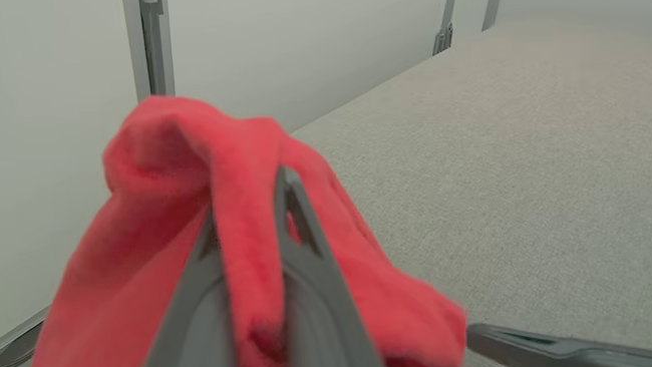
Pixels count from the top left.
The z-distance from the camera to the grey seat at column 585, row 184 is 54cm.
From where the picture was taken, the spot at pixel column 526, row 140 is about 61cm away.
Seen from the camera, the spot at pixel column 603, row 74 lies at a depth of 79cm.
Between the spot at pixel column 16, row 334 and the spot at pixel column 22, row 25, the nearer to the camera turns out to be the spot at pixel column 22, row 25.
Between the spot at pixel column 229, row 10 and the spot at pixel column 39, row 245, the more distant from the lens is the spot at pixel column 229, row 10.
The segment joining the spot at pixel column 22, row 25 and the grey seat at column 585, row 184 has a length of 66cm.
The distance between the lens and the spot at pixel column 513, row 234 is 47cm.
